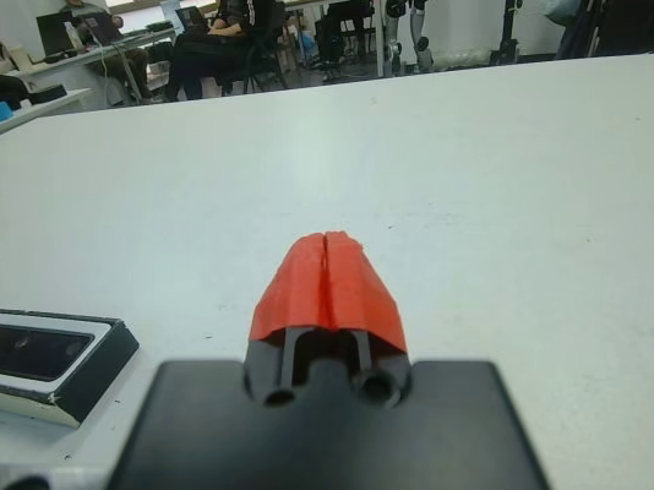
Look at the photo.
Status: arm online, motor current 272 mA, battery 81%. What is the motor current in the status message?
The motor current is 272 mA.
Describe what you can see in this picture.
A dark gripper with red-covered fingertips points out over a mostly empty white table. A black and white object lies on the table at the left. Behind the table, people are sitting at desks with laptops in what looks like a workroom.
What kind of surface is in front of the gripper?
It is a broad, flat white tabletop.
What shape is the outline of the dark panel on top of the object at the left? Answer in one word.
Rectangular
Out of the point at (31, 357) and point (499, 239), which is closer in? Answer in JSON.
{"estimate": "point at (31, 357)"}
Give the 3D distance separating the point at (31, 357) and point (566, 103). [millimetres] No need to be exact. Answer in JSON.
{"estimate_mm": 499}
Point (649, 208): less than 150 millimeters from camera? Answer in JSON.
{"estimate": false}
